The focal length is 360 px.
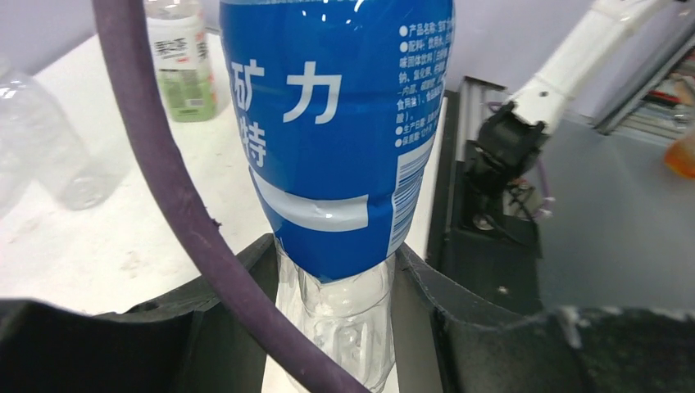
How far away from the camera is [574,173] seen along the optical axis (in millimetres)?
641

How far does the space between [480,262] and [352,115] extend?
0.471 meters

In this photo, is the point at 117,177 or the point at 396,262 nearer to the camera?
the point at 396,262

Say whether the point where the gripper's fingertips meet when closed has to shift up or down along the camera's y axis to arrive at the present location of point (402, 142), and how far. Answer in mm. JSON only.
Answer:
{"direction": "up", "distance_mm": 30}

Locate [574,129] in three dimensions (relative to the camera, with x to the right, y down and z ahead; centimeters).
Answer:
(46.9, -14.6, 72.1)

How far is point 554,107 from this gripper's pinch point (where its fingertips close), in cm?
40.7

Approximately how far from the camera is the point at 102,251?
0.430 meters

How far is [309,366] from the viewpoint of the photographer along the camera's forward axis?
7.7cm

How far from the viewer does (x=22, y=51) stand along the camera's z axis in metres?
0.579

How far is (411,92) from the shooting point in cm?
7.6

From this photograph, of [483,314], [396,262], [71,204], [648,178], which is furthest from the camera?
[648,178]

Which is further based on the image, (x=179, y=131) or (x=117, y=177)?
(x=179, y=131)

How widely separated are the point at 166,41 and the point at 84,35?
35.7cm

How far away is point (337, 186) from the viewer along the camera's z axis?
83mm

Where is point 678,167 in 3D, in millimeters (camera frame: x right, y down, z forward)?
(638, -64, 672)

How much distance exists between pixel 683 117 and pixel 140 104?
3.710 ft

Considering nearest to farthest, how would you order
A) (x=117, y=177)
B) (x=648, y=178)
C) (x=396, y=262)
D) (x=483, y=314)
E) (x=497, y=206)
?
(x=483, y=314), (x=396, y=262), (x=117, y=177), (x=497, y=206), (x=648, y=178)

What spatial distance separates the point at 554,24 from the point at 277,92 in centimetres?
75.5

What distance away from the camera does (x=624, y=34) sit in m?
0.382

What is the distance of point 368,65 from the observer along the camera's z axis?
0.069 metres

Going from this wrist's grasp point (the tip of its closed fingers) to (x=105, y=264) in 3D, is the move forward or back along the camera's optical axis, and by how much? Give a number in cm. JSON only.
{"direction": "forward", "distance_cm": 27.2}

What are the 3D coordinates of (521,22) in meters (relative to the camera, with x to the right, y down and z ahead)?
(0.327, -0.332, 0.652)

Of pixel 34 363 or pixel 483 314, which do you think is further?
pixel 483 314

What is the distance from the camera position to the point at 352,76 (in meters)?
0.070

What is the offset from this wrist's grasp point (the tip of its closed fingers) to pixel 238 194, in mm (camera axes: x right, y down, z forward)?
(-148, -26, 361)

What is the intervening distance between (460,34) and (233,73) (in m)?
0.734

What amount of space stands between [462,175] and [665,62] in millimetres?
414
